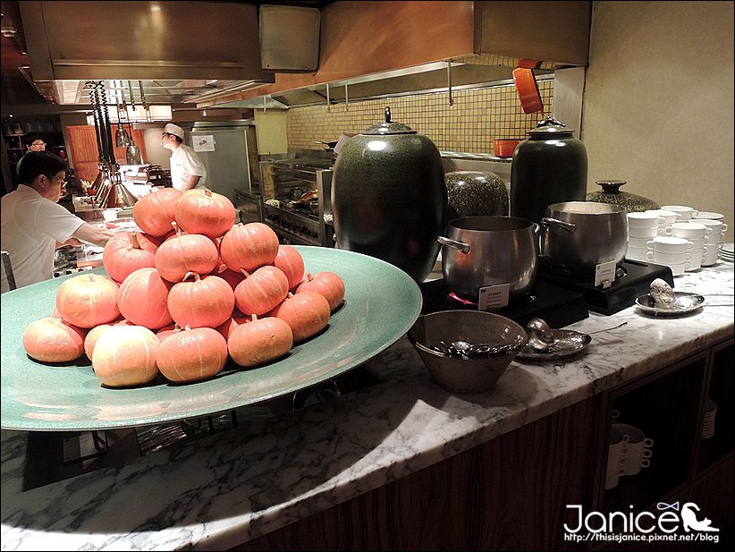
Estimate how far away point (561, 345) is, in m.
1.129
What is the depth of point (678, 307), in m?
1.361
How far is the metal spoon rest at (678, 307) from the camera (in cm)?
137.6
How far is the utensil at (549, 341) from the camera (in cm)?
115.6
